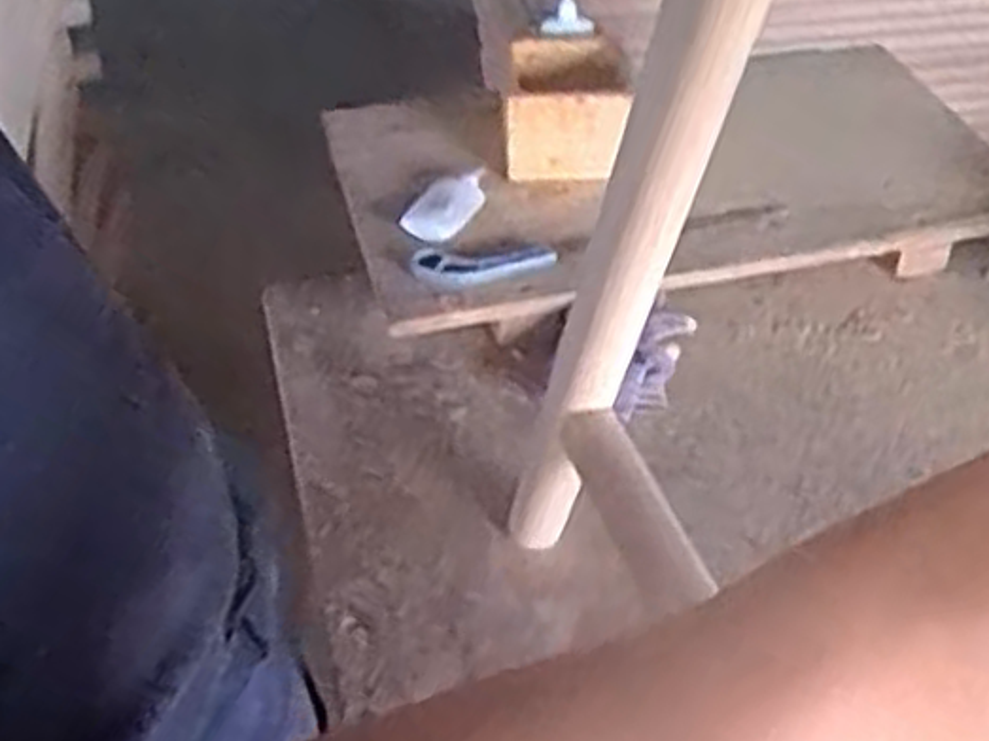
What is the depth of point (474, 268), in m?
0.953
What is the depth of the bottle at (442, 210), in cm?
102.5
